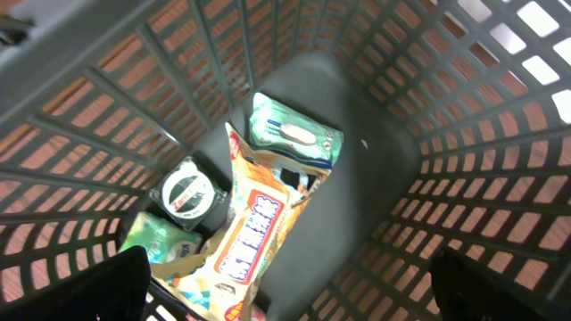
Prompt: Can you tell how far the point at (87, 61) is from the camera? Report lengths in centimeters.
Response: 14.7 cm

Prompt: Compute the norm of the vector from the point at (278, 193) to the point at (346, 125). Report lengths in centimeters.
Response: 15.2 cm

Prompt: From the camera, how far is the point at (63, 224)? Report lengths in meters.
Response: 0.238 m

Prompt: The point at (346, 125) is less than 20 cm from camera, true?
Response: no

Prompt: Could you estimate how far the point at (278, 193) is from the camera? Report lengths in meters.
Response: 0.281 m

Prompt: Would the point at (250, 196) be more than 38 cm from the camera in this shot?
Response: no

